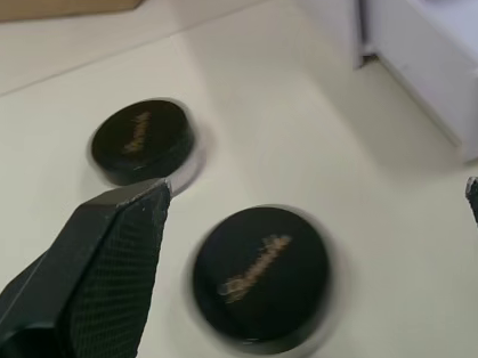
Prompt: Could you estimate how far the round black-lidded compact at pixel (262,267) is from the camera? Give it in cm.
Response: 15.4 centimetres

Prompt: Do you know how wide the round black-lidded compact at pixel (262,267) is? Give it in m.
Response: 0.050 metres

